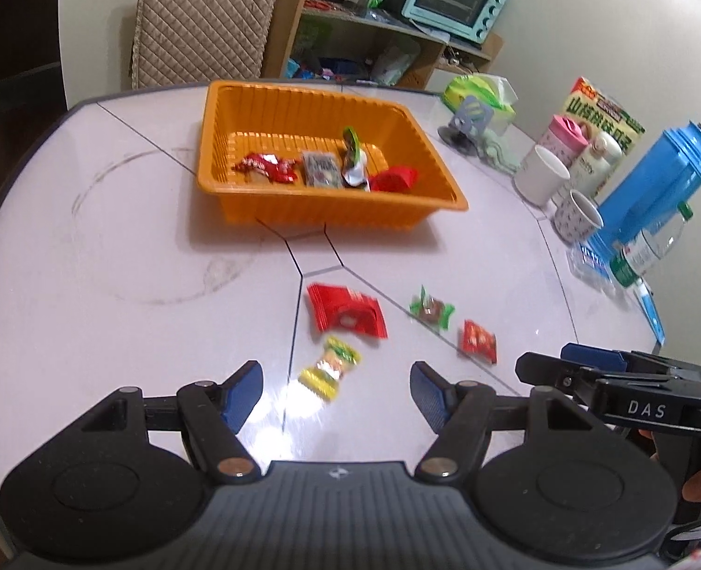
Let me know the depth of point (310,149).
43.0 cm
